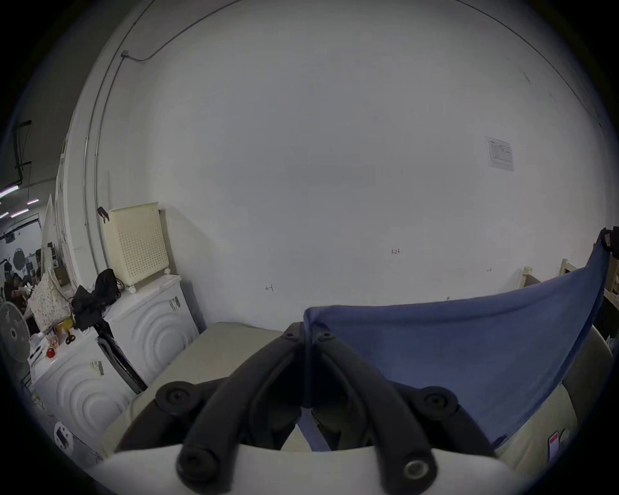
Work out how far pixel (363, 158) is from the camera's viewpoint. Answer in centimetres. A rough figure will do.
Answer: 70 cm
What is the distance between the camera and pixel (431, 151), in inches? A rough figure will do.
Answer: 24 in
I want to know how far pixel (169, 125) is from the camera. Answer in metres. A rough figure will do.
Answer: 0.82 m
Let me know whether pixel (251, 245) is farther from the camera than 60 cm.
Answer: Yep
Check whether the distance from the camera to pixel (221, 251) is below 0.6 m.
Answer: Nope
